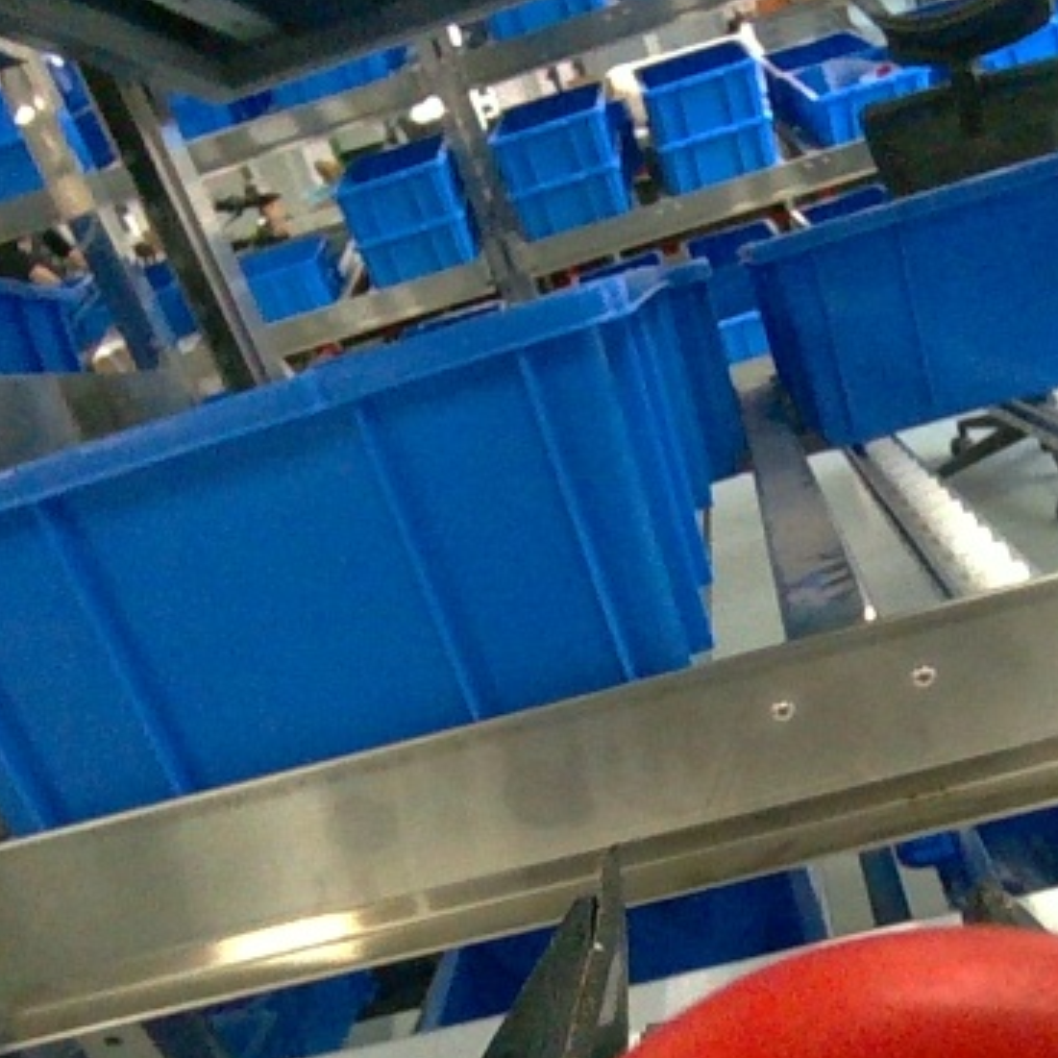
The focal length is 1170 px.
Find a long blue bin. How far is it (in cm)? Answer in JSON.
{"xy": [410, 540], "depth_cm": 43.5}
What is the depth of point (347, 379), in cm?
41.5
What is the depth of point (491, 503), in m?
0.435
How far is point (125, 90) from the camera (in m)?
0.977
